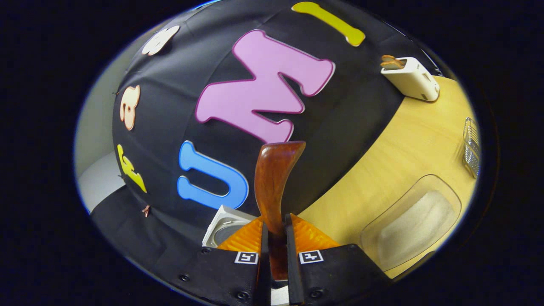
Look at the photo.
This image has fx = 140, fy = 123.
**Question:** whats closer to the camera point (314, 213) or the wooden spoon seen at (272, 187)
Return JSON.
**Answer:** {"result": "wooden spoon seen at (272, 187)"}

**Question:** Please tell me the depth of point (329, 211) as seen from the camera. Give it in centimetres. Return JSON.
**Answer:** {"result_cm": 52.5}

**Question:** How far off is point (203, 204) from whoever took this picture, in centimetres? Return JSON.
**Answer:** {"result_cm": 50.9}

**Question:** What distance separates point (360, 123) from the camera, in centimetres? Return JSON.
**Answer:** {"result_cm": 40.4}

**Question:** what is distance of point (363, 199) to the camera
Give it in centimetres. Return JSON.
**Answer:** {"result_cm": 38.9}

